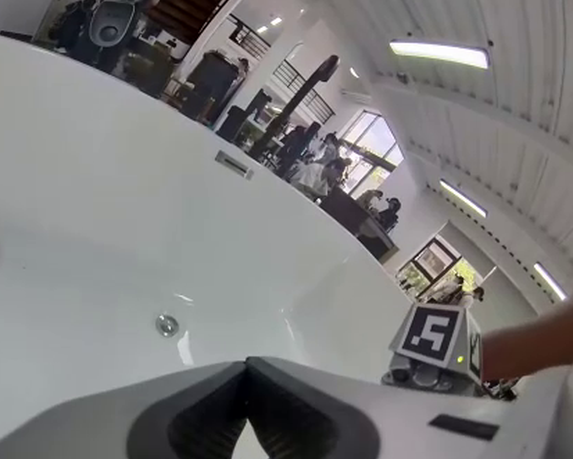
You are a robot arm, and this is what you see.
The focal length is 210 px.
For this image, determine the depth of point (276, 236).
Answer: About 25.2 inches
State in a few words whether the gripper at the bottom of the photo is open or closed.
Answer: Closed, fingertips together
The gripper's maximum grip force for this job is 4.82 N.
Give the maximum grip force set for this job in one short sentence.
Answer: The maximum grip force is 4.82 N.
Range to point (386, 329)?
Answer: About 27.3 inches
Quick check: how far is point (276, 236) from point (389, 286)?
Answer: About 17.5 inches
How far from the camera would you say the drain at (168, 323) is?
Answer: About 19.0 inches
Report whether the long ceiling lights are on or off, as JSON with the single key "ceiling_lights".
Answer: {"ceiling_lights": "on"}
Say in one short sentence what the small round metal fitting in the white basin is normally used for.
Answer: It is normally used to let water drain out of the basin.
